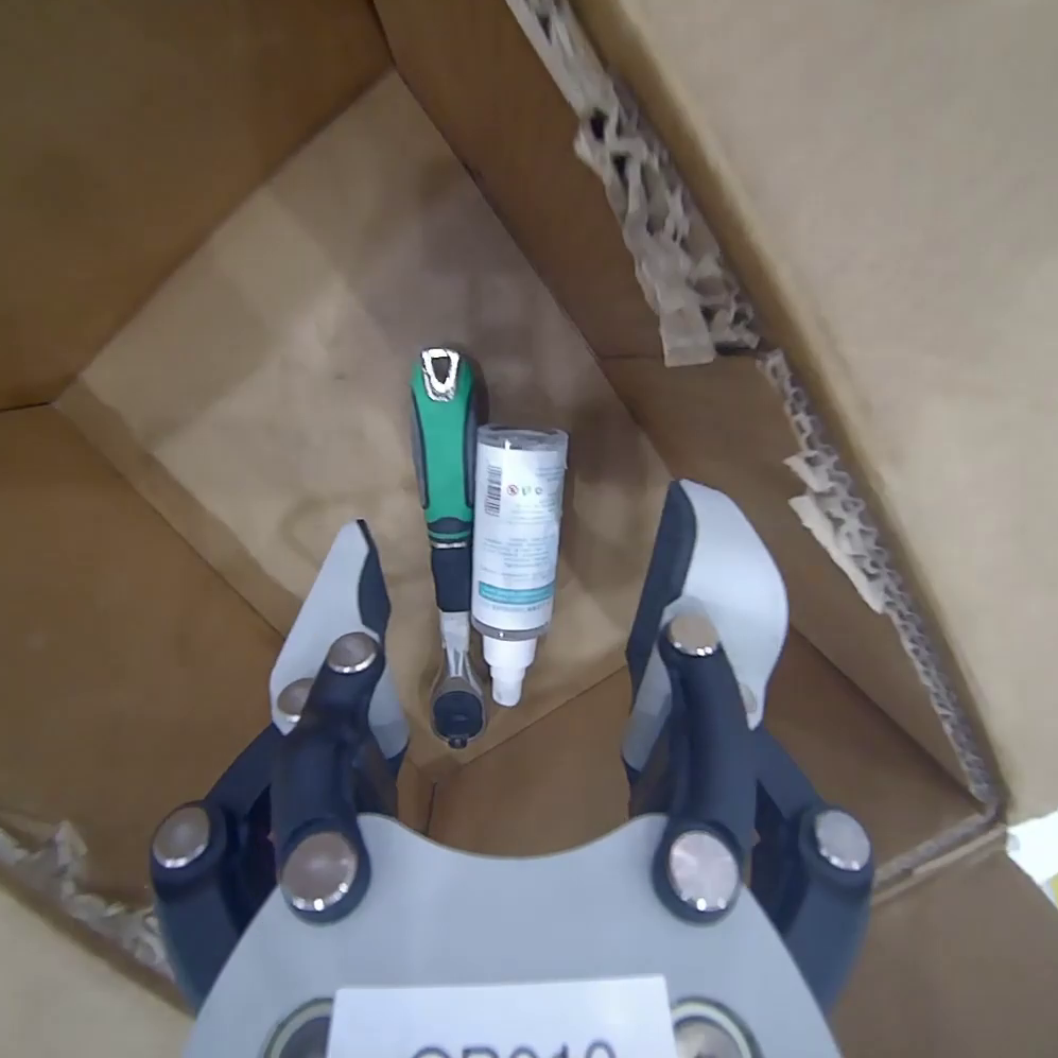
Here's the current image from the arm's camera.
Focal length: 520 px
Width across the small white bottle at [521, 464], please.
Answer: Side to side, the width of the small white bottle at [521, 464] is about 3.5 centimetres.
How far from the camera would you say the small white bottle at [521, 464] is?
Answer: Along the camera's viewing axis, the small white bottle at [521, 464] is 20.0 centimetres out.
